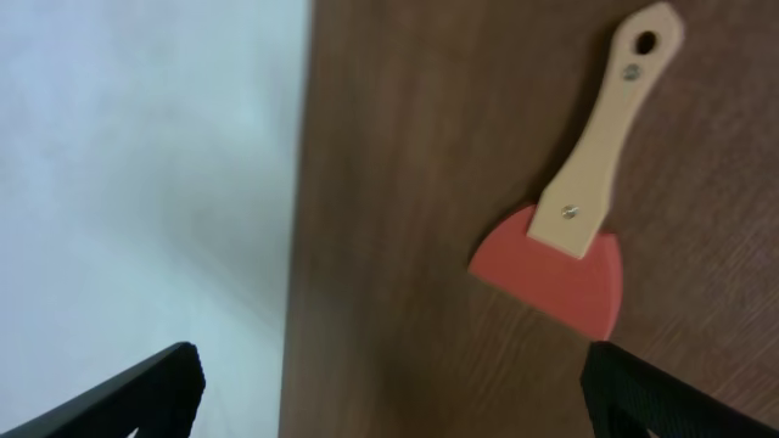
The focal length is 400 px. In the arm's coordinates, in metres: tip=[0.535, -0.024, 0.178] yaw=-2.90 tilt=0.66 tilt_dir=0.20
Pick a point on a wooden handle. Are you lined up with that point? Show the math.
Wooden handle: pixel (575, 205)
Going straight down, the gripper lands at: (575, 185)
Gap right in the picture ≈ 0.001 m
Gap up in the picture ≈ -0.011 m
Picture right, in the arm's axes = (cos(yaw), sin(yaw)) = (cos(-2.90), sin(-2.90)) = (-0.971, -0.239)
Picture up, in the arm's axes = (-sin(yaw), cos(yaw)) = (0.239, -0.971)
Move = gap right · picture right + gap up · picture up = 0.001 · (-0.971, -0.239) + (-0.011) · (0.239, -0.971) = (-0.004, 0.010) m
New position = tip + move = (0.535, -0.024) + (-0.004, 0.010) = (0.531, -0.014) m
Distance to move = √((-0.004)² + 0.010²) = 0.011 m
Lined up (within 0.02 m)? 0.011 < 0.02, so yes
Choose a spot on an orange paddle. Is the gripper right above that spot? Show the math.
Orange paddle: pixel (544, 256)
Going straight down, the gripper lands at: (575, 185)
Gap right in the picture ≈ -0.010 m
Gap up in the picture ≈ -0.049 m
Picture right, in the arm's axes = (cos(yaw), sin(yaw)) = (cos(-2.90), sin(-2.90)) = (-0.971, -0.239)
Picture up, in the arm's axes = (-sin(yaw), cos(yaw)) = (0.239, -0.971)
Move = gap right · picture right + gap up · picture up = -0.010 · (-0.971, -0.239) + (-0.049) · (0.239, -0.971) = (-0.002, 0.050) m
New position = tip + move = (0.535, -0.024) + (-0.002, 0.050) = (0.533, 0.026) m
Distance to move = √((-0.002)² + 0.050²) = 0.050 m
Lined up (within 0.02 m)? 0.050 ≥ 0.02, so no
